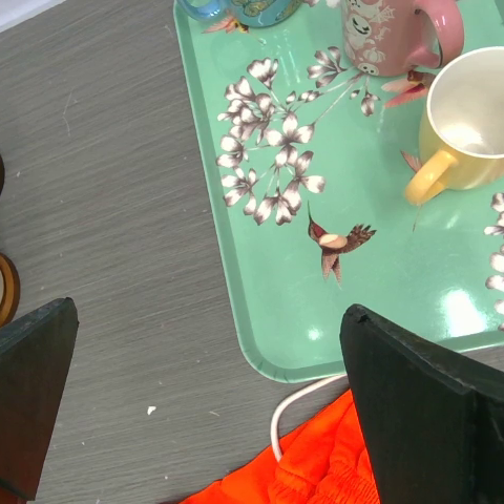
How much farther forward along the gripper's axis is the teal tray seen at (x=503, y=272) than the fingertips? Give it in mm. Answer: Roughly 146 millimeters ahead of the tips.
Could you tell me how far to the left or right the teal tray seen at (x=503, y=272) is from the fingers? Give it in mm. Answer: Probably 241 millimeters to the right.
